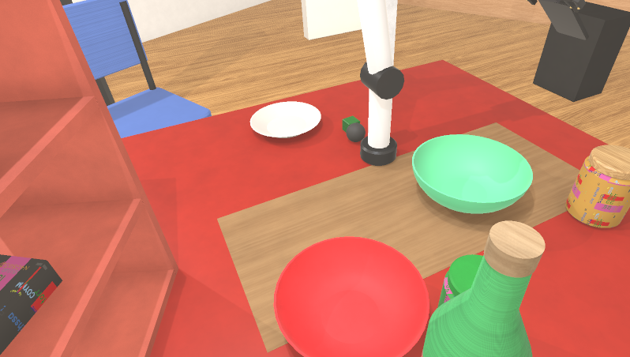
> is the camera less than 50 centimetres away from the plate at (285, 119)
No.
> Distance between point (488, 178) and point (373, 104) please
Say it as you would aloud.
Twenty-six centimetres.
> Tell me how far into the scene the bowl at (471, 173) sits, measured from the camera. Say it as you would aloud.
Seventy-four centimetres.
